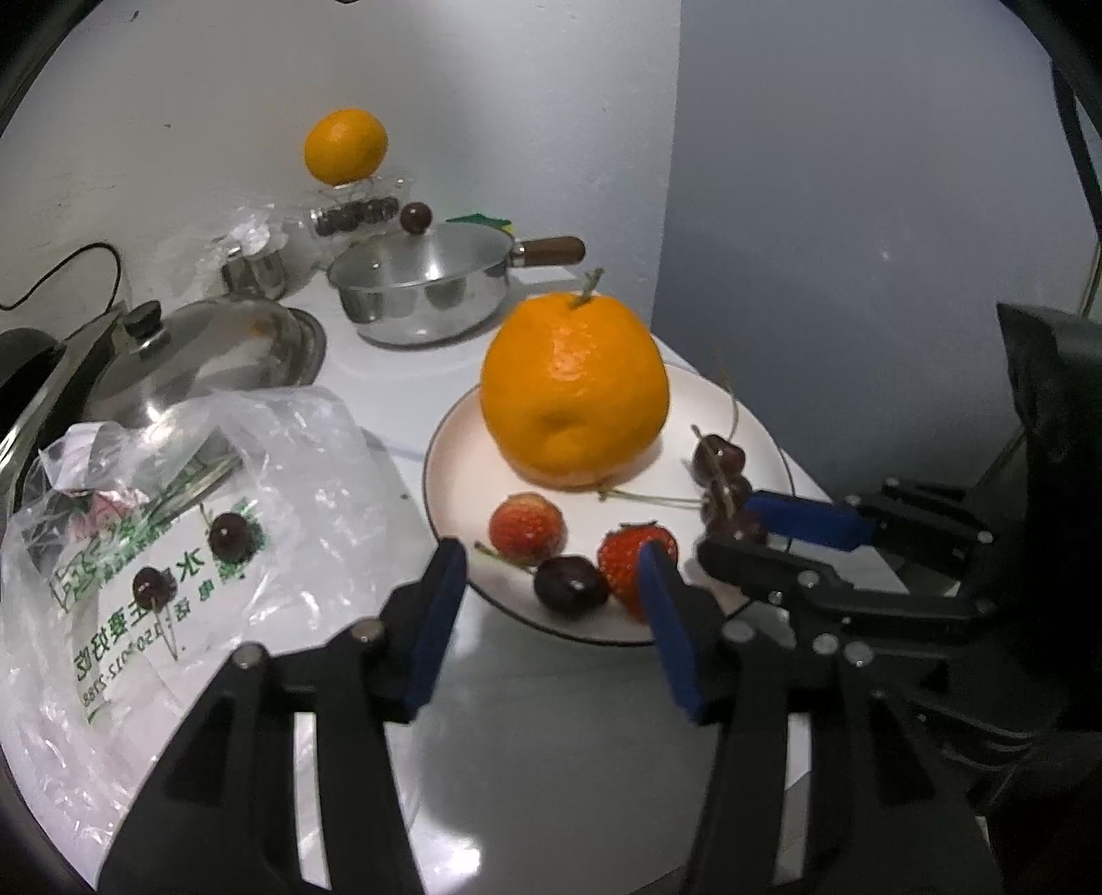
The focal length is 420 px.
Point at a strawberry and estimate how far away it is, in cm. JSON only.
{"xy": [618, 557], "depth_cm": 16.2}
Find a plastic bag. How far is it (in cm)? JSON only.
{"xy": [327, 554], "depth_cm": 15.1}
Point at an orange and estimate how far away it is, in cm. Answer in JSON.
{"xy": [346, 144], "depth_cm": 30.9}
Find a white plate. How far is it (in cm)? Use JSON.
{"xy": [468, 476], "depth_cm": 21.6}
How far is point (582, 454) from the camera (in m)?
0.181
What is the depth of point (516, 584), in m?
0.174
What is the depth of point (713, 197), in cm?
39.3
